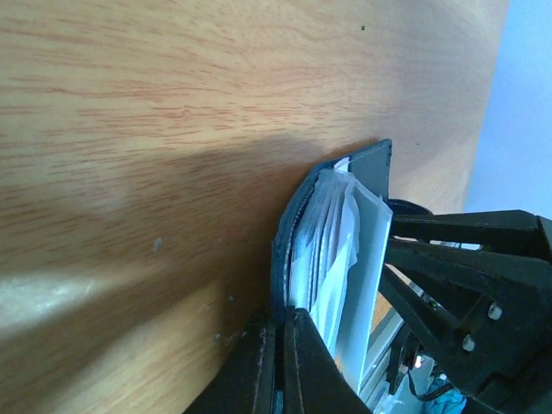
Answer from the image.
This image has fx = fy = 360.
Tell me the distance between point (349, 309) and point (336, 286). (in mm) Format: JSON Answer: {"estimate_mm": 16}
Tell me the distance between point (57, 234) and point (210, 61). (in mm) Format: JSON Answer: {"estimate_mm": 55}
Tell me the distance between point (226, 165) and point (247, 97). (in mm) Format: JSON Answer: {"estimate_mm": 21}
